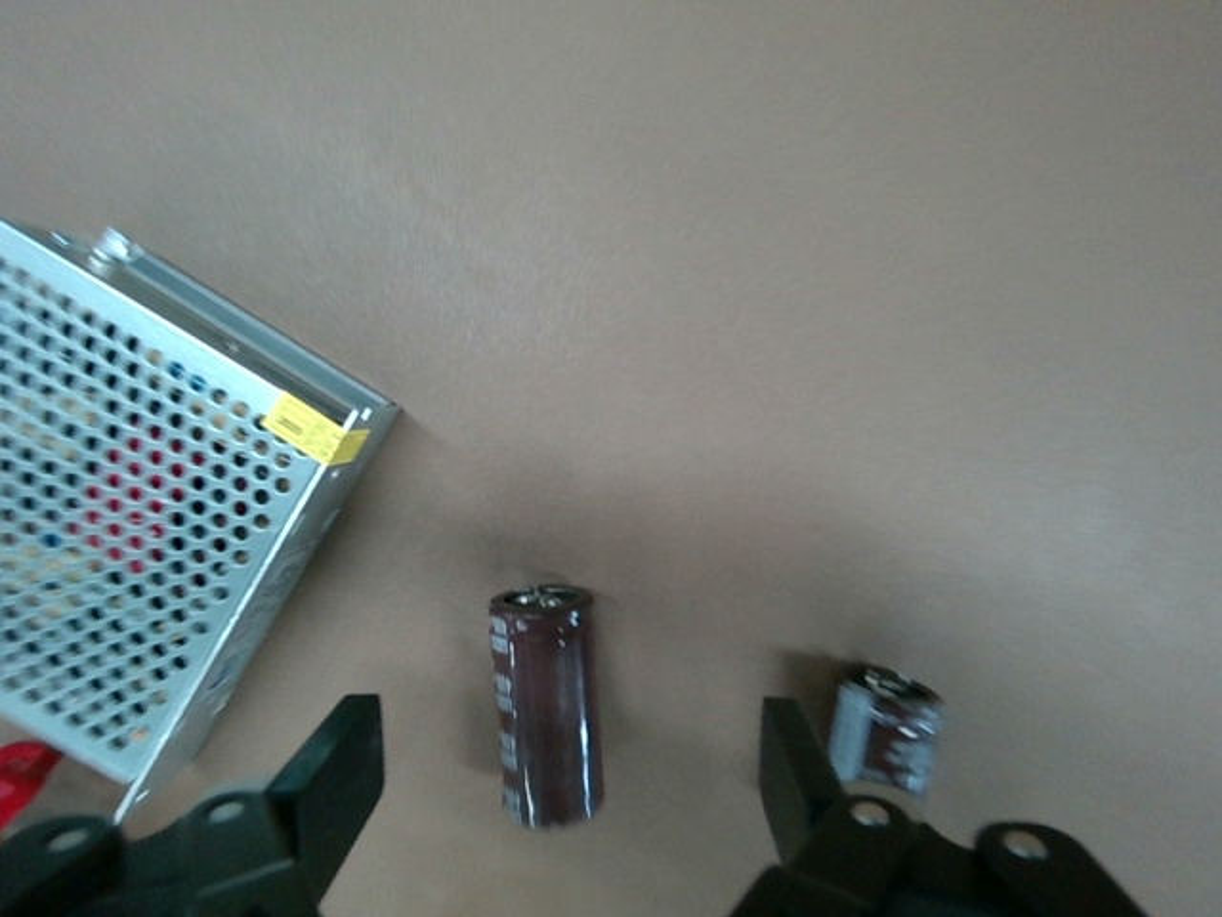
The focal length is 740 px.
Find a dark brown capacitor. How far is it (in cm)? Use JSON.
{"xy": [541, 629], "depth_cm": 19.5}
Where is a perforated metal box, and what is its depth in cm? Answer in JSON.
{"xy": [184, 449], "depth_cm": 18.3}
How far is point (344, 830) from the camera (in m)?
0.133
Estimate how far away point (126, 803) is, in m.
0.189
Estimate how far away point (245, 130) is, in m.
0.211
